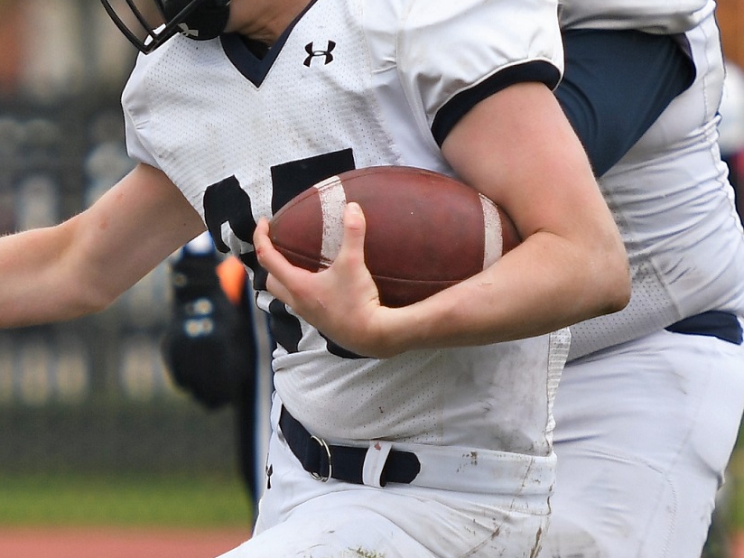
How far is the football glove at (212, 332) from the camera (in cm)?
1650.0
